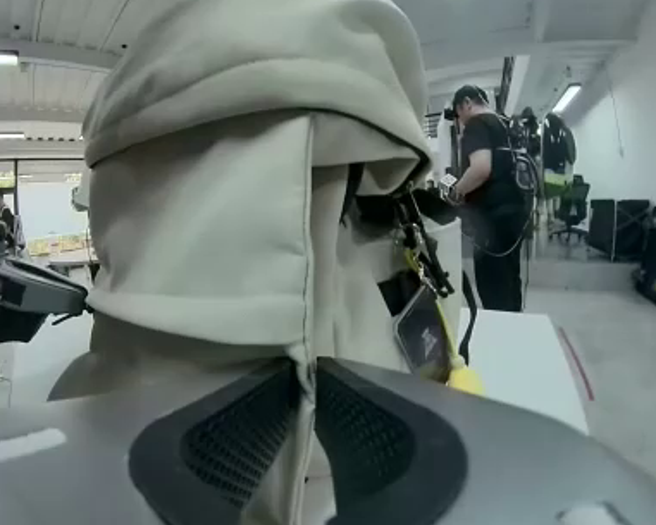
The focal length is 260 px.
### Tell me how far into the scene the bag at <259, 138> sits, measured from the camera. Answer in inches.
Around 4.1 in.

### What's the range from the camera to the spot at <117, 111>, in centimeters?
11.7 cm.

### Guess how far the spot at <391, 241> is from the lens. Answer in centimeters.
Around 19.6 cm.

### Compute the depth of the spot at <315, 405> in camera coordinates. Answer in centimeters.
10.2 cm, roughly.

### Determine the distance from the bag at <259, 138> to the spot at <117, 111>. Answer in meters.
About 0.111 m.

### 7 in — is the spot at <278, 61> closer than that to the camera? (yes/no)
Yes.

